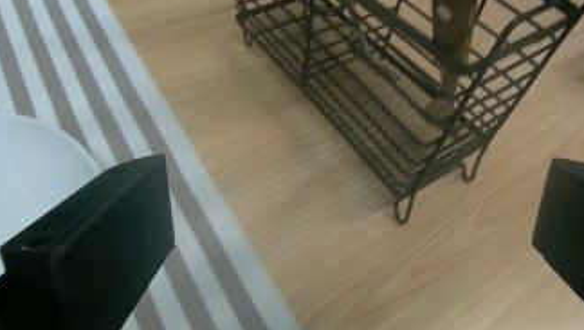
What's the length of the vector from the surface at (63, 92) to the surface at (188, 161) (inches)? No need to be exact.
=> 5 inches
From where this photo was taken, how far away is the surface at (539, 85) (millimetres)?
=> 323 millimetres
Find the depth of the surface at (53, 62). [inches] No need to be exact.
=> 13 inches
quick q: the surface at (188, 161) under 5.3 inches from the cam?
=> no
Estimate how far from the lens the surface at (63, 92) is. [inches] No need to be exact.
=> 12 inches
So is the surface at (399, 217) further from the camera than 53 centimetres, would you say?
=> no
